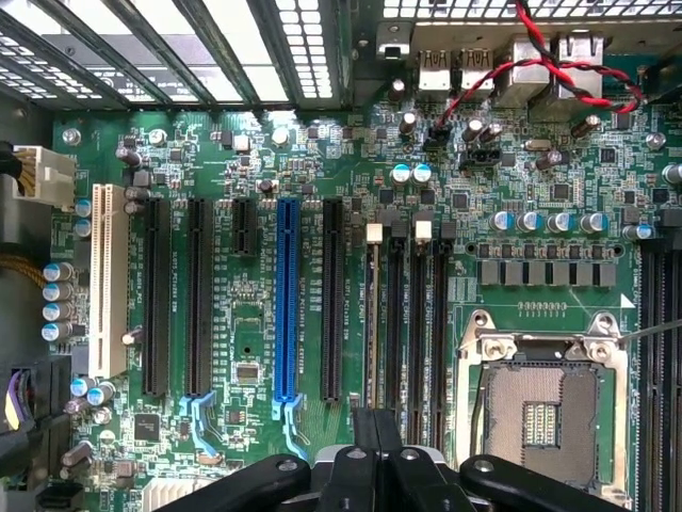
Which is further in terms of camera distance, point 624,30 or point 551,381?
point 551,381

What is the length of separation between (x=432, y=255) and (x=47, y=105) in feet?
0.630

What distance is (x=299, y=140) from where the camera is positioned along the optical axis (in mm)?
197

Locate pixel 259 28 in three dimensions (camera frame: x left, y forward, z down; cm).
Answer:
(2.5, 12.7, -7.1)

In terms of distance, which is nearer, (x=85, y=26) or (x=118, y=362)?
(x=85, y=26)

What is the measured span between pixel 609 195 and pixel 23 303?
272 millimetres

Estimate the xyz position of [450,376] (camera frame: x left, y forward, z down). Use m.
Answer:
(-0.051, 0.192, 0.053)

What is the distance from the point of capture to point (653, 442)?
187 mm

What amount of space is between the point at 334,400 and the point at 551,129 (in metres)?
0.158

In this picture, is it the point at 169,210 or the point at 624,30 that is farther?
the point at 169,210

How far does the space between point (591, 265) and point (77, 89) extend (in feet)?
0.776

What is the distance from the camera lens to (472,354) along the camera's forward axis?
191 mm

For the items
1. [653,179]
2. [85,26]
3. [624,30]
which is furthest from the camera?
[653,179]

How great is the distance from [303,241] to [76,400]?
12.6 cm

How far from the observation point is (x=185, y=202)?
0.198 m

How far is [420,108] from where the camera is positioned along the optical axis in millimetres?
193

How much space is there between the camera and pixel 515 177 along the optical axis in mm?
192

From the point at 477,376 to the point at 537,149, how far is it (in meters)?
0.107

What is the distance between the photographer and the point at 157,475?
0.648 feet

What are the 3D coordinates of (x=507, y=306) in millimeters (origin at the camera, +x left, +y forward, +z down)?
(-77, 192, 21)

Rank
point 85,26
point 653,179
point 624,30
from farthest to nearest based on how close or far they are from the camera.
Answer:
1. point 653,179
2. point 624,30
3. point 85,26

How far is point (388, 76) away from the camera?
19.3cm

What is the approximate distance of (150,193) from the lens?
0.650ft
